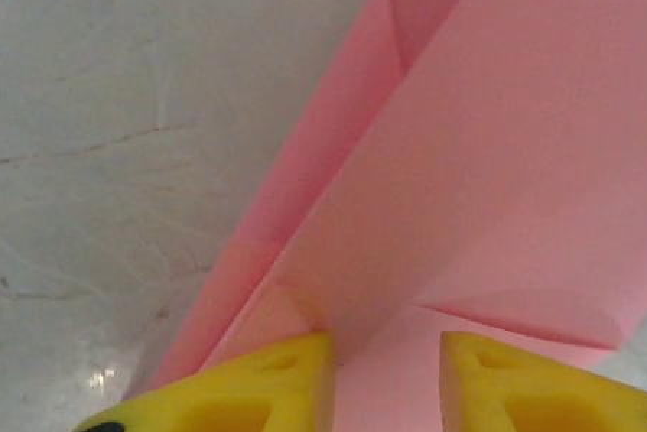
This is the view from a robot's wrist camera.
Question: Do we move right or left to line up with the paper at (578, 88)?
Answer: right

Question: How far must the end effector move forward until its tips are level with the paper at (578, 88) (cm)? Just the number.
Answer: 3.9

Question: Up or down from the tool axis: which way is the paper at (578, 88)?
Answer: up

